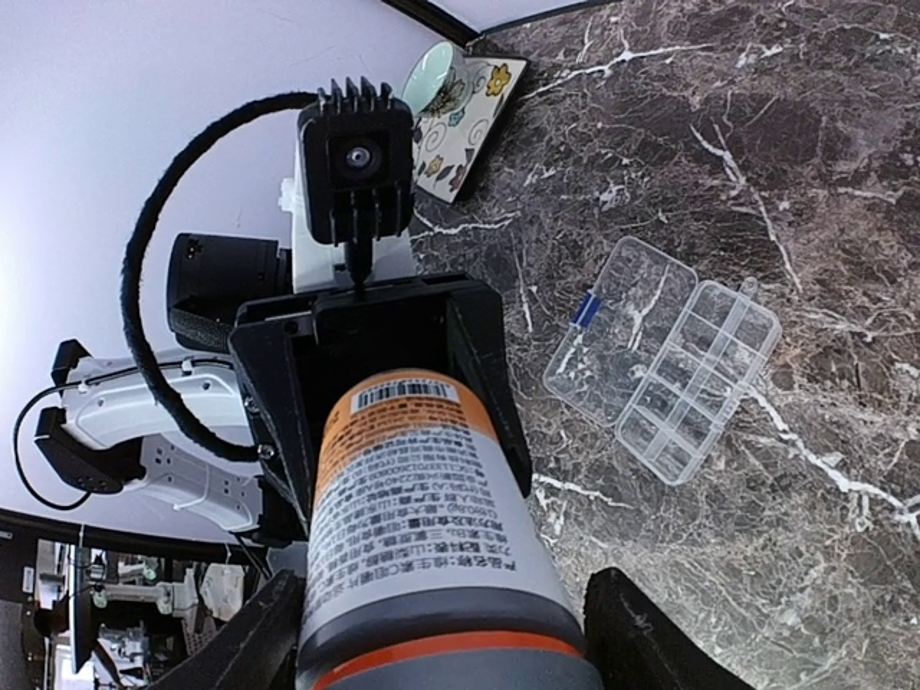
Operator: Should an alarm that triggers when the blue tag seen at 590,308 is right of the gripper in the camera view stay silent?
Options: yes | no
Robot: no
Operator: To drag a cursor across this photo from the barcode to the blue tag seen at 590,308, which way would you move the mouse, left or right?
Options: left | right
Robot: right
